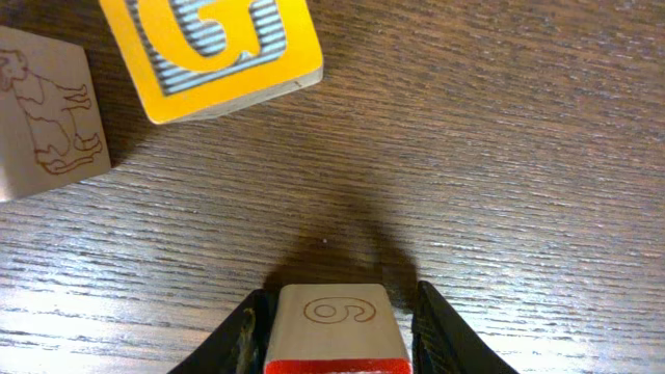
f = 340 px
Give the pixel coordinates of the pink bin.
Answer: I don't see the pink bin anywhere in the frame.
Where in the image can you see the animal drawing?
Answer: x=47, y=114
